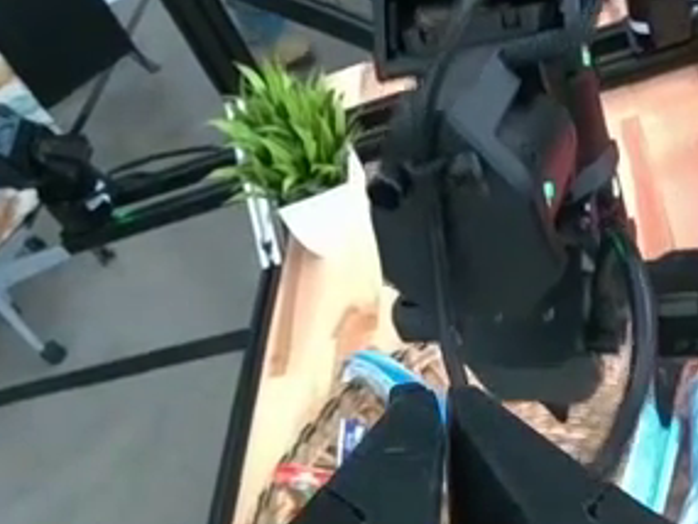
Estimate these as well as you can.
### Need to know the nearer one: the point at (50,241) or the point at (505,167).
The point at (505,167).

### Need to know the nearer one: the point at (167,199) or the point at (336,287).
The point at (336,287).

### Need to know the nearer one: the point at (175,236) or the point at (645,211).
The point at (645,211).

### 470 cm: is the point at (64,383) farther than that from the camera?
No.

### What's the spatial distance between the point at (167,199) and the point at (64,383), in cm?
142.8 cm.

